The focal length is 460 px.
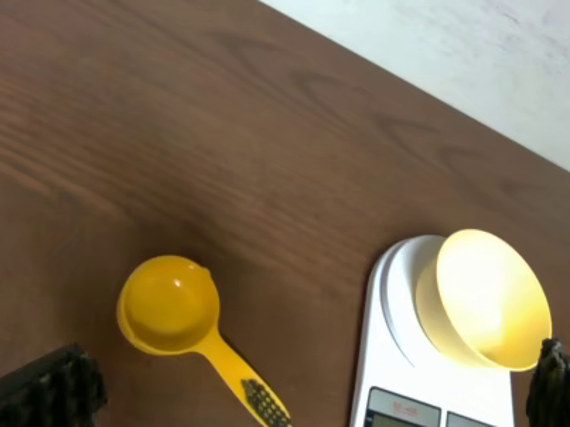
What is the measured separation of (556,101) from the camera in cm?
59.0

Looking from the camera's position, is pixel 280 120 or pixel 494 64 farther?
pixel 494 64

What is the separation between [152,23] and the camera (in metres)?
0.470

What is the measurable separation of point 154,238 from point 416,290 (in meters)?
0.215

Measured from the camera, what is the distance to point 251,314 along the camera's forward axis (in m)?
0.358

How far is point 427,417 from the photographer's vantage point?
0.350 meters

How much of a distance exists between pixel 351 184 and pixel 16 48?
0.318 metres

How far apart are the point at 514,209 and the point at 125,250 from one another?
1.538 ft

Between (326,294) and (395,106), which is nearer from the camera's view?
(326,294)

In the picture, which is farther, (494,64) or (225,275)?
(494,64)

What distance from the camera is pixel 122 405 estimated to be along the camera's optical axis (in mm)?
294

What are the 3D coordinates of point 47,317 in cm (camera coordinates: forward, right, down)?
(30.3, -15.1, 6.6)

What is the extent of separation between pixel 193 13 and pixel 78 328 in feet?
1.153

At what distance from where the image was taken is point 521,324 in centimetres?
38.1

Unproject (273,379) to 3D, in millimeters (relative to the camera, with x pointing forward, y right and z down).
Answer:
(339, -8, 122)

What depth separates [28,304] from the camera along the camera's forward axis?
30.2 cm

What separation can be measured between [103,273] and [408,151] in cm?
36.0

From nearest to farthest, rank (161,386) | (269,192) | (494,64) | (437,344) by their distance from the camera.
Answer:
1. (161,386)
2. (437,344)
3. (269,192)
4. (494,64)

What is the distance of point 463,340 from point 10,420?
30.6cm

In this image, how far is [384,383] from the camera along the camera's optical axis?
1.142ft

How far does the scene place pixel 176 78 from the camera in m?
0.447

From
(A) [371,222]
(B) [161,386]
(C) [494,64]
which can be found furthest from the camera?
(C) [494,64]

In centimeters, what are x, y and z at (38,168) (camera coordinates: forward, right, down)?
(34.9, -17.9, -3.3)
